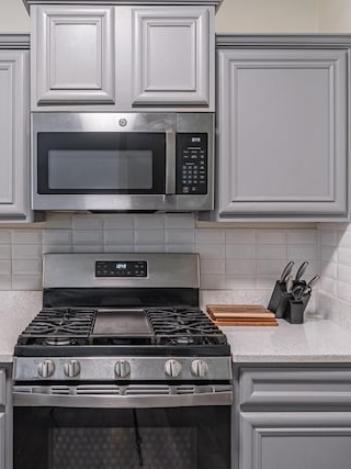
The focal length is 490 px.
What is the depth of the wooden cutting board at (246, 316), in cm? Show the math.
Opposite edges: (208, 315), (275, 315)
True span ≈ 27.9 cm
Apparent span = 275 − 208 = 67 px
Depth = focal length × true span / apparent span = 490 × 27.9 / 67 = 204.0 cm
